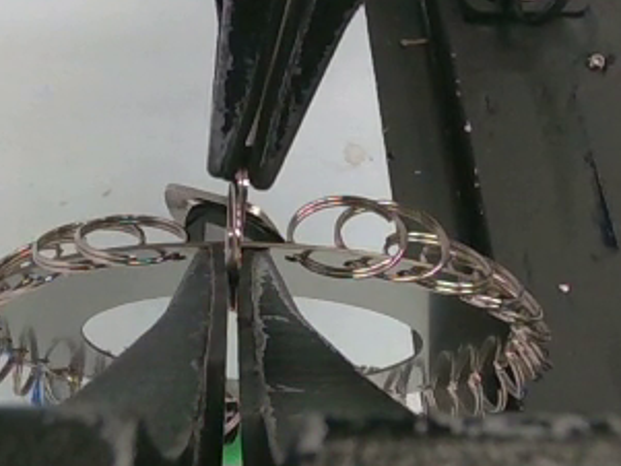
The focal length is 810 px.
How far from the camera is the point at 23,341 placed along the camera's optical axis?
195mm

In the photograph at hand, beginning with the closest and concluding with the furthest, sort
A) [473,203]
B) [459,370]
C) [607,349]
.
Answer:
1. [459,370]
2. [607,349]
3. [473,203]

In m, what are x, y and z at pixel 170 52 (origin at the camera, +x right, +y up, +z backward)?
(-0.074, 0.095, -0.414)

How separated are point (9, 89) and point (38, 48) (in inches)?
1.12

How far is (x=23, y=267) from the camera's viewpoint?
17.3 centimetres

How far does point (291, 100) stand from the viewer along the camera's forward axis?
0.136 meters

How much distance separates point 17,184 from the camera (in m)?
0.372

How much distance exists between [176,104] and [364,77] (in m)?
0.100

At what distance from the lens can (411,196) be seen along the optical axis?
0.399m

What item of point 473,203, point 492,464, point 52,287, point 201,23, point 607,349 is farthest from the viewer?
point 201,23

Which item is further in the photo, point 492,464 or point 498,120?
point 498,120

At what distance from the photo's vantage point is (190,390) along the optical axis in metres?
0.085

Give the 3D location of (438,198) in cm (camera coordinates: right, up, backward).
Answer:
(6.2, 1.7, -40.1)

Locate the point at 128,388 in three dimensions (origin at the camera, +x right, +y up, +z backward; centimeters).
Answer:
(-1.9, -1.6, -8.5)

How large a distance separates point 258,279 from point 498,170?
29.5 centimetres

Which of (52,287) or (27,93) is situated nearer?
(52,287)

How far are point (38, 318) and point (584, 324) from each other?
0.871 ft

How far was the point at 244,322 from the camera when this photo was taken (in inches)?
4.37

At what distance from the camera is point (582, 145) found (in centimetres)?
41.4

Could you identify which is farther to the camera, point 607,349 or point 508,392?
point 607,349

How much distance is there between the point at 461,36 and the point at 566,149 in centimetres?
8.2

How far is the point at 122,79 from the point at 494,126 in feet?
0.624

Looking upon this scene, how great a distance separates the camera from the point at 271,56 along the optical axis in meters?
0.128
